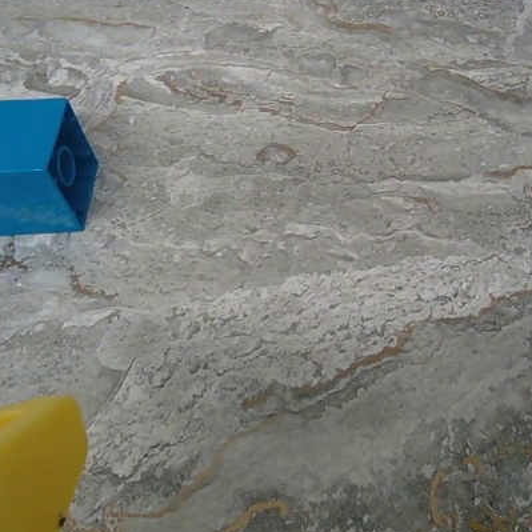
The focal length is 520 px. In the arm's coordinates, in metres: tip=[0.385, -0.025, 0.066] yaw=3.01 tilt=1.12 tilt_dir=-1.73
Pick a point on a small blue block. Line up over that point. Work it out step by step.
Small blue block: at (3, 166)
Where the gripper would land: (332, 481)
Gap right in the picture ~ -0.095 m
Gap up in the picture ~ 0.076 m
Picture right, in the arm's axes = (cos(yaw), sin(yaw)) = (cos(3.01), sin(3.01)) = (-0.991, 0.131)
Picture up, in the arm's axes = (-sin(yaw), cos(yaw)) = (-0.131, -0.991)
Move = gap right * picture right + gap up * picture up = -0.095 * (-0.991, 0.131) + 0.076 * (-0.131, -0.991) = (0.084, -0.088) m
Target = tip + move = (0.385, -0.025) + (0.084, -0.088) = (0.469, -0.113) m
Length of the move = sqrt(0.084**2 + (-0.088)**2) = 0.122 m
Lined up before the move (within 0.02 m)? 0.122 >= 0.02, so no
